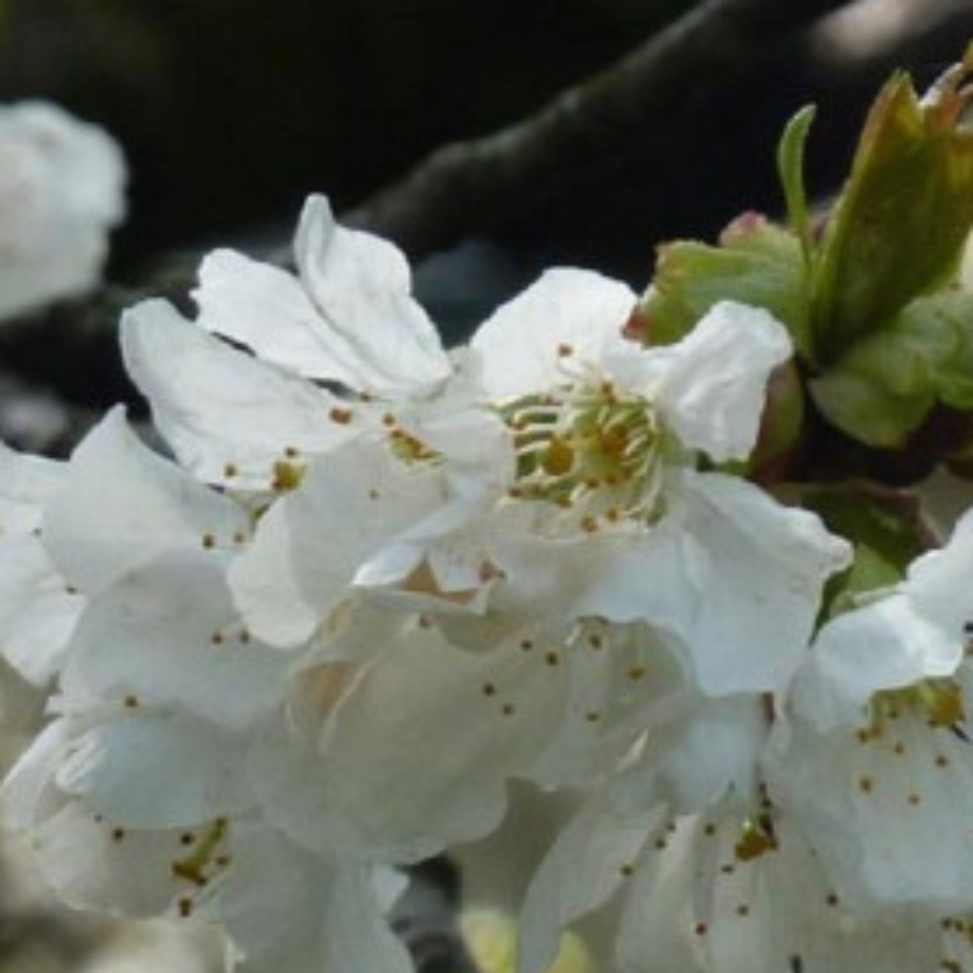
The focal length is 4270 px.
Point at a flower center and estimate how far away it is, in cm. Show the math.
Pixel: (589, 453)
Edges: (509, 404), (659, 498)
Apparent size = sqrt((659 - 509)^2 + (498 - 404)^2) = 177 px
Physical size: about 1.2 cm
Depth = focal length * physical size / apparent size = 4270 * 1.2 / 177 = 28.9 cm
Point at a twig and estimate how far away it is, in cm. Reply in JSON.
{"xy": [701, 47], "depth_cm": 41.5}
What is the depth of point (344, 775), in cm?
27.0
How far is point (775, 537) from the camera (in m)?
0.268
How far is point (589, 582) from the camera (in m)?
0.269
